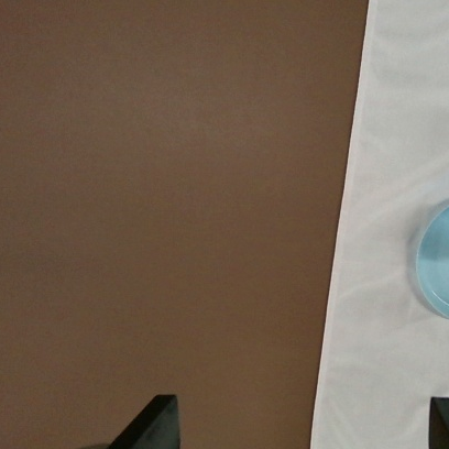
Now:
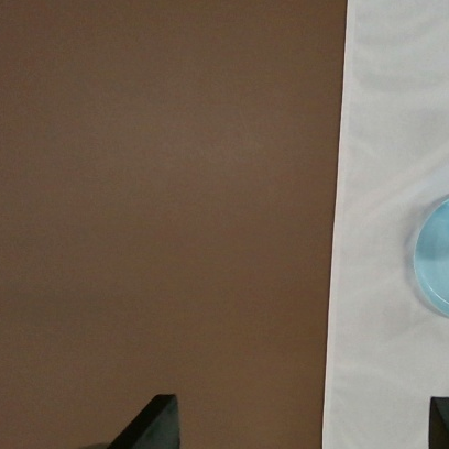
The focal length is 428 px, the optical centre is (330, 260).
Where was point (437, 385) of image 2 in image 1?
[428, 382]
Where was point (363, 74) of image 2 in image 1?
[381, 67]
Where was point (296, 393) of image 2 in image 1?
[289, 382]
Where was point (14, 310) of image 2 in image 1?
[3, 284]
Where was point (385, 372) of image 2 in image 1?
[379, 367]
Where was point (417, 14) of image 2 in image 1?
[440, 10]
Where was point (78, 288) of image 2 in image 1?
[72, 266]
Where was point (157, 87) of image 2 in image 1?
[166, 63]
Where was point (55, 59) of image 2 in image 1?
[57, 23]
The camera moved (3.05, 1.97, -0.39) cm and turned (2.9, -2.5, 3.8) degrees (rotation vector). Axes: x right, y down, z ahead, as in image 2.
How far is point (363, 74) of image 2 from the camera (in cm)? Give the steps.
In image 1: (381, 67)
Lens distortion: small
Without the rotation = (381, 67) rotated by (-2.9, 2.5, -3.8) degrees = (387, 88)
Disparity in x = 387 - 363 = 24 px
Pixels from centre = 387 - 330 = 57 px
Depth = (focal length · move right - pixels from centre · move ahead) / disparity = (428 · 3.05 - 57 · (-0.39)) / 24 = (1305.4 - (-22.23)) / 24 = 1327.63 / 24 = 55.3 cm
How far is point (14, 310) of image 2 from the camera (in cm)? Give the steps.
In image 1: (3, 284)
Lens distortion: small
Without the rotation = (3, 284) rotated by (-2.9, 2.5, -3.8) degrees = (33, 325)
Disparity in x = 33 - 14 = 19 px
Pixels from centre = 33 - 330 = -297 px
Depth = (focal length · move right - pixels from centre · move ahead) / disparity = (428 · 3.05 - (-297) · (-0.39)) / 19 = (1305.4 - 115.83) / 19 = 1189.57 / 19 = 62.6 cm
